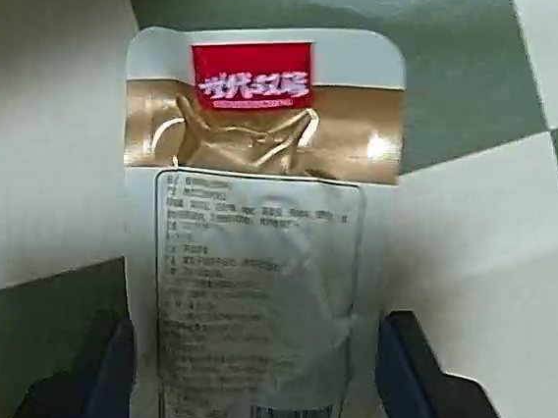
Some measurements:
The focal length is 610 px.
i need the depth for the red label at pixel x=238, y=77 about 115 millimeters
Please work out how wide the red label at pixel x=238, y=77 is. about 13 millimeters
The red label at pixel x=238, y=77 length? about 22 millimeters
